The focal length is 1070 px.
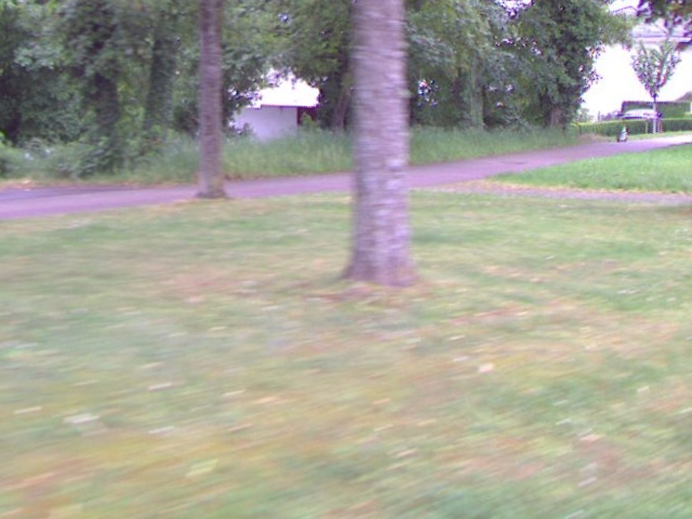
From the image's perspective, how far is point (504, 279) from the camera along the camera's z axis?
7890mm

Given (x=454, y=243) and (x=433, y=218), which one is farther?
(x=433, y=218)

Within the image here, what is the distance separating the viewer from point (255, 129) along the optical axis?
23.4 metres

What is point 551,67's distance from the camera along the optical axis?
43.8m

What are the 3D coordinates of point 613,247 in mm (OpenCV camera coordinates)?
(2381, -142, 10364)

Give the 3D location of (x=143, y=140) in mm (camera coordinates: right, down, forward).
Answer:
(-4197, -2333, 21807)

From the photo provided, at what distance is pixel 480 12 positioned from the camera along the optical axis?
30541 mm

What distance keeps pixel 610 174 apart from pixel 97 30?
10885mm

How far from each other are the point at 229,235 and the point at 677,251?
4.11 meters

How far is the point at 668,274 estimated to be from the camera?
8.86m

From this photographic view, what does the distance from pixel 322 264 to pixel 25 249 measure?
8.35 feet

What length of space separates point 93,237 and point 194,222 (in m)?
1.71

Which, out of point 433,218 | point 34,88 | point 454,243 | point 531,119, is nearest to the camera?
point 454,243

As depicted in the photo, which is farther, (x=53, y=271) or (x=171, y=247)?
(x=171, y=247)

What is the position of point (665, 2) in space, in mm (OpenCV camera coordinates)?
(4915, -3878, 17400)

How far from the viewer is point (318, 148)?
82.3 ft

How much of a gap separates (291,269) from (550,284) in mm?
1800

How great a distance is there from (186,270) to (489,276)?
2172 millimetres

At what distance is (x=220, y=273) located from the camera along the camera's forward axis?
24.6 ft

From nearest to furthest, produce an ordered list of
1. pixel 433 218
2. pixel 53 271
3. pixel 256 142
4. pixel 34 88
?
pixel 53 271
pixel 433 218
pixel 256 142
pixel 34 88

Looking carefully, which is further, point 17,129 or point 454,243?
point 17,129

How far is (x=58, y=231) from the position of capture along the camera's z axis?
10.4 meters

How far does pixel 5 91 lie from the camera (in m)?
37.3
